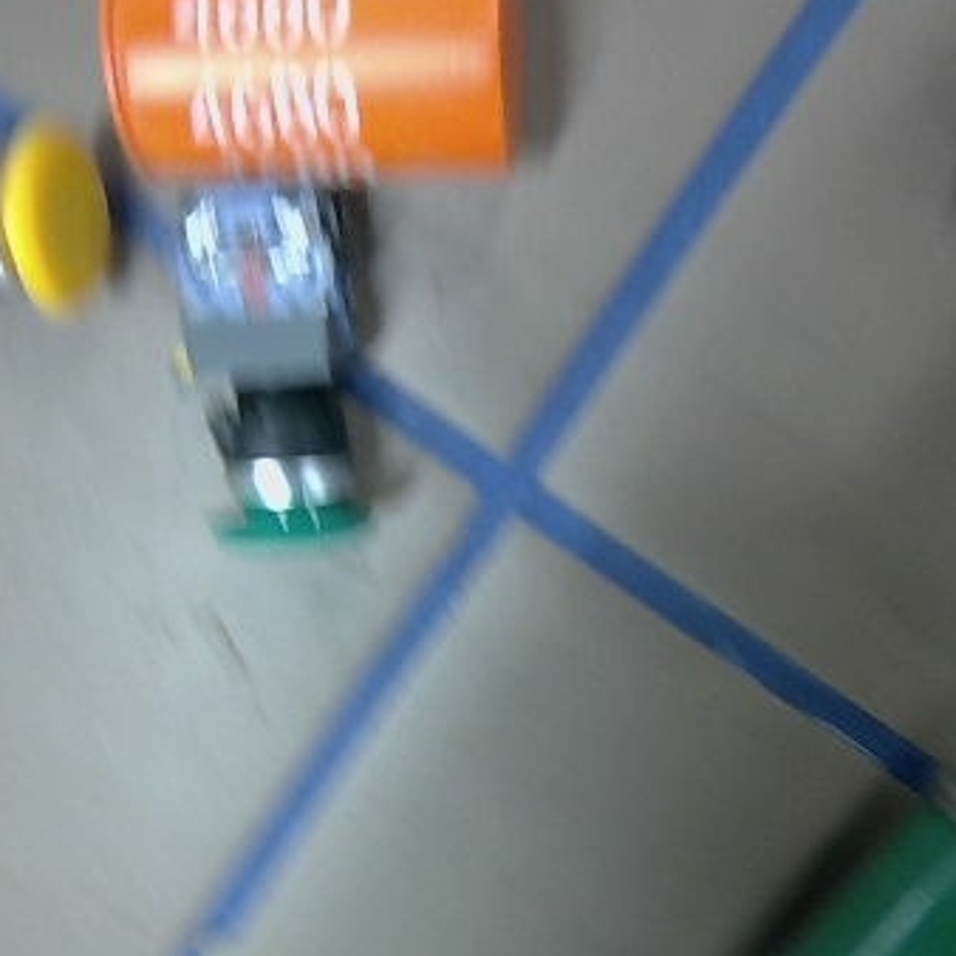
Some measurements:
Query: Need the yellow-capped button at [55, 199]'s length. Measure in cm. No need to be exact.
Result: ~4 centimeters
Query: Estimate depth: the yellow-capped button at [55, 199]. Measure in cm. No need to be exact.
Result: ~29 centimeters
